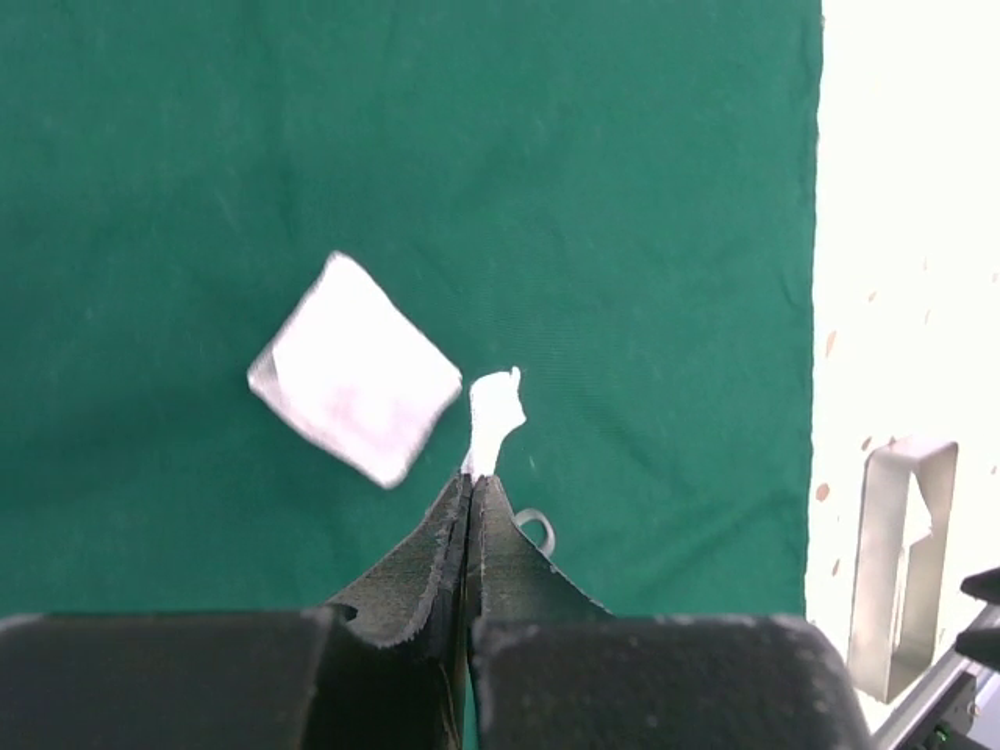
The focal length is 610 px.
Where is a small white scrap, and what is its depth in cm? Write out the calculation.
Location: (349, 371)
Endpoints: (290, 320), (434, 425)
Size in pixels = sqrt((434 - 290)**2 + (425 - 320)**2) = 178 px
Actual size ~ 6.4 cm
Distance from the camera = focal length * actual size / size in pixels = 610 * 6.4 / 178 = 21.9 cm
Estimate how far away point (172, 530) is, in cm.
18.3
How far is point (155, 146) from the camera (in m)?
0.165
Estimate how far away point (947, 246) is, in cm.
46.5
